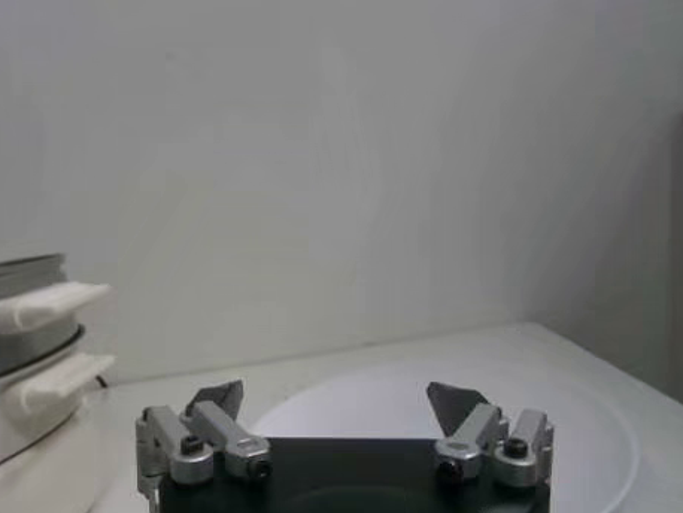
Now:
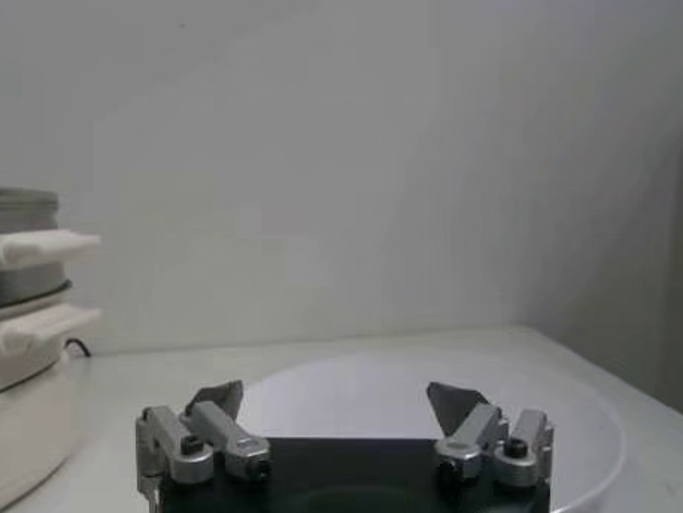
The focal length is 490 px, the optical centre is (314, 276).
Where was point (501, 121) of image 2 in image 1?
[493, 124]
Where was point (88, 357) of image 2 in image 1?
[105, 387]
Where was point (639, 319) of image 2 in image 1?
[643, 308]
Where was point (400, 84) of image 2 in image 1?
[389, 95]
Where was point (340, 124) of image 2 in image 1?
[333, 140]
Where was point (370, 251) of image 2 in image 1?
[372, 262]
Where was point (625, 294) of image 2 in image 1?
[628, 284]
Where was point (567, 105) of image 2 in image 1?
[557, 102]
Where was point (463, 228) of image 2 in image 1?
[462, 233]
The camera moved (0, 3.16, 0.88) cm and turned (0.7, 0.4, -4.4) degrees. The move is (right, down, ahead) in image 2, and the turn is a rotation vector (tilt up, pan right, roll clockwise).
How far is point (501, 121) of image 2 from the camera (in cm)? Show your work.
In image 1: (493, 124)
Lens distortion: small
Corrected for the turn = (493, 124) rotated by (-0.7, -0.4, 4.4) degrees = (499, 145)
Disparity in y = 145 - 121 = 24 px
Pixels from centre = 145 - 276 = -131 px
Depth = (focal length * move down - pixels from centre * move ahead) / disparity = (490 * 3.16 - (-131) * 0.88) / 24 = (1548.4 - (-115.28)) / 24 = 1663.68 / 24 = 69.3 cm
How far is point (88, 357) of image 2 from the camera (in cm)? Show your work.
In image 1: (105, 387)
Lens distortion: small
Corrected for the turn = (105, 387) rotated by (-0.7, -0.4, 4.4) degrees = (92, 377)
Disparity in y = 377 - 357 = 20 px
Pixels from centre = 377 - 276 = 101 px
Depth = (focal length * move down - pixels from centre * move ahead) / disparity = (490 * 3.16 - 101 * 0.88) / 20 = (1548.4 - 88.88) / 20 = 1459.52 / 20 = 73.0 cm
